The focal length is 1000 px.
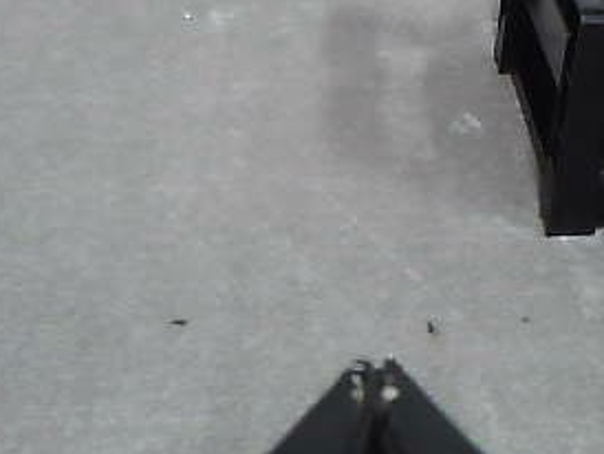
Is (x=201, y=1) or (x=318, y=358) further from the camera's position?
(x=201, y=1)

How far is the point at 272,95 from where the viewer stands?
0.385m

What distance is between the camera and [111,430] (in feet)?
0.860

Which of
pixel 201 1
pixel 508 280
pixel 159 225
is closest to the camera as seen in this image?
pixel 508 280

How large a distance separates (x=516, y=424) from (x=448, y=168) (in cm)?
11.4

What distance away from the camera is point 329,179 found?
344 mm

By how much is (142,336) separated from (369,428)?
0.185m

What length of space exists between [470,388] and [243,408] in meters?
0.061

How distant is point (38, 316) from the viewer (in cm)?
29.4

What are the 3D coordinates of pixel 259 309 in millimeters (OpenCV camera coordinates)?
(-12, 24, 295)

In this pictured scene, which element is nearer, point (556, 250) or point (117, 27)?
point (556, 250)

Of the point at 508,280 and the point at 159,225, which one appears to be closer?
the point at 508,280

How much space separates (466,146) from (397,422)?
0.849 ft

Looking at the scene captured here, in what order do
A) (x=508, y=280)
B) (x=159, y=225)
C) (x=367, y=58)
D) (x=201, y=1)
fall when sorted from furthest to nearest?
(x=201, y=1)
(x=367, y=58)
(x=159, y=225)
(x=508, y=280)

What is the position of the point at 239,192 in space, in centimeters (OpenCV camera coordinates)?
(-2.1, -1.2, 33.9)

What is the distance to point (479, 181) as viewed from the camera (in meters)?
0.342

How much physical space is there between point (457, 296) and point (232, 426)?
0.080 meters

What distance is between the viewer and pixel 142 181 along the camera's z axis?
34.4 centimetres

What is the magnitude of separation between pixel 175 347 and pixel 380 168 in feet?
0.344

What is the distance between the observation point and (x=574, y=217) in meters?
0.315

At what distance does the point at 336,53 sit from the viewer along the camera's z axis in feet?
1.350

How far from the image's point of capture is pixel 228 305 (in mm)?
297

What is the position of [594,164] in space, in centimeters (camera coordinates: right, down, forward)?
(9.1, -1.9, 30.5)
